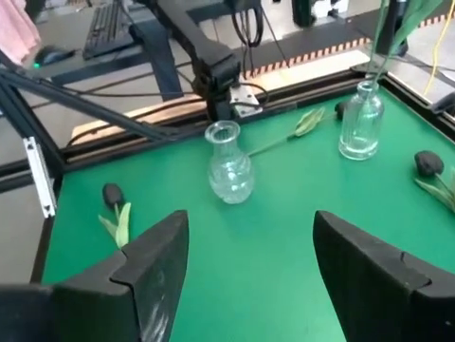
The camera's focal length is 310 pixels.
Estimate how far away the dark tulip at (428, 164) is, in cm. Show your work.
True span ≈ 4.1 cm
Opposite edges: (428, 151), (428, 177)
Span in pixels = 177 − 151 = 26 px
Depth = focal length × true span ÷ span in pixels = 310 × 4.1 ÷ 26 = 48.9 cm
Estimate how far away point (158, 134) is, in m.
0.634
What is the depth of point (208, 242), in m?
0.469
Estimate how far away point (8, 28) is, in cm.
314.7
